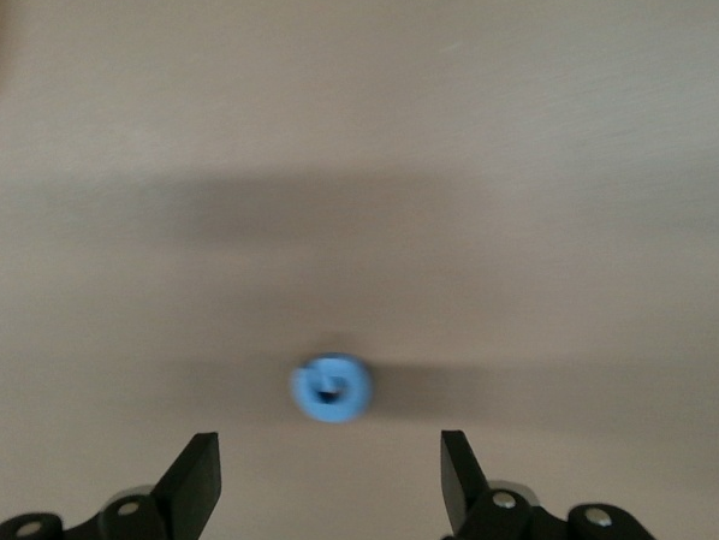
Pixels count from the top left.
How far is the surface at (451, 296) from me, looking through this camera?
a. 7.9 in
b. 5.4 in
a
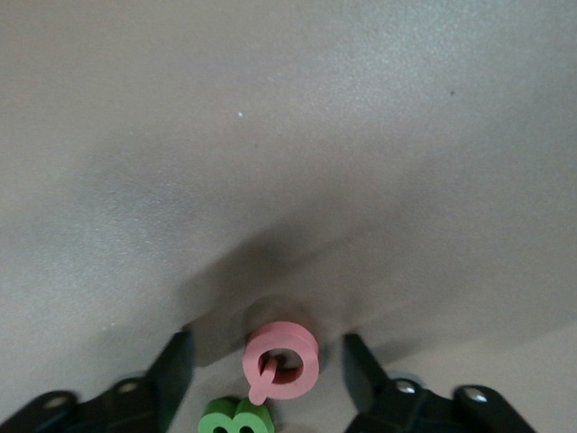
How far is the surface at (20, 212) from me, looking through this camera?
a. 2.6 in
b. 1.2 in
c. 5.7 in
c
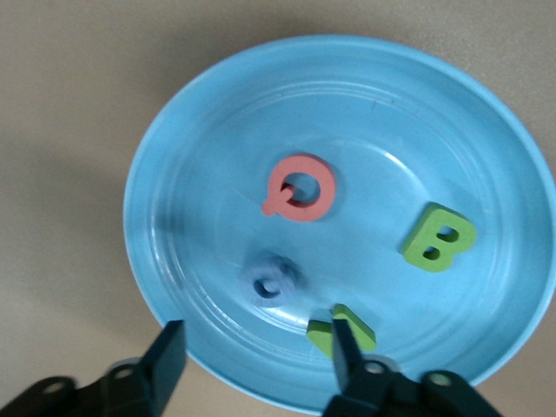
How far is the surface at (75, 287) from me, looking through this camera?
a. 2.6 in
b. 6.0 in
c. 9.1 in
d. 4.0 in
c
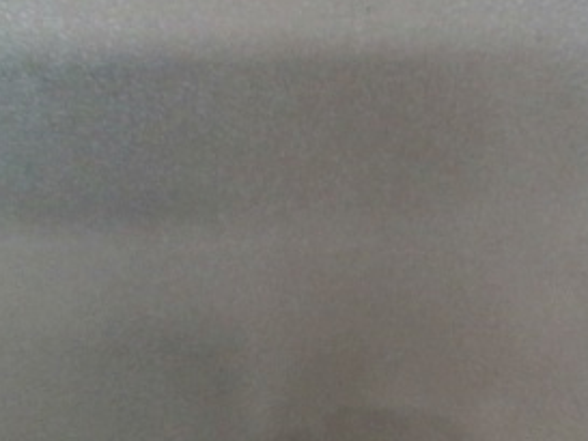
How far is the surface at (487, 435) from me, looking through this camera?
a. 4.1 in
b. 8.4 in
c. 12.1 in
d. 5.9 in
d
